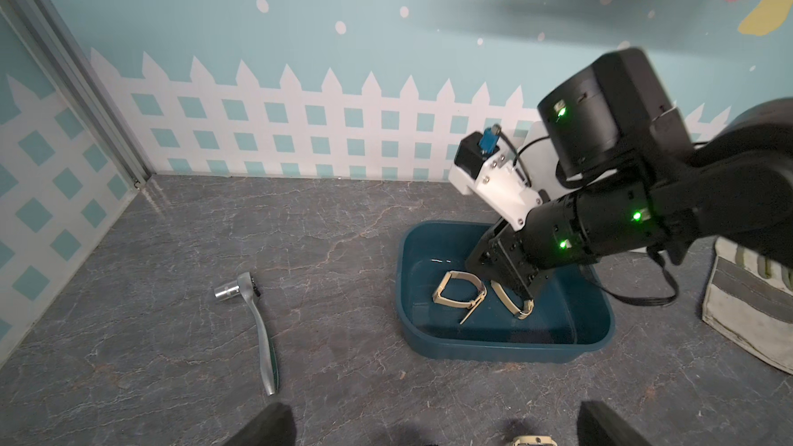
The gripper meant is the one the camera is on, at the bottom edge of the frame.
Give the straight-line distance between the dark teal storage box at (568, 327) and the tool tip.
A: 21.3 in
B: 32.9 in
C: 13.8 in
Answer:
C
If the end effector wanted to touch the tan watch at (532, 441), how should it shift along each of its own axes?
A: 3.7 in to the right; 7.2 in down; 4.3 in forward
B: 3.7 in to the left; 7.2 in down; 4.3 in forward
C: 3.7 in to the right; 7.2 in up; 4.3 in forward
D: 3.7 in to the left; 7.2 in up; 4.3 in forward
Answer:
A
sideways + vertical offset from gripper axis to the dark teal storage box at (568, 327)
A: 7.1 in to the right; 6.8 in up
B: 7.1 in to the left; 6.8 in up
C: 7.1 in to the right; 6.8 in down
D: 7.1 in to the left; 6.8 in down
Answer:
C
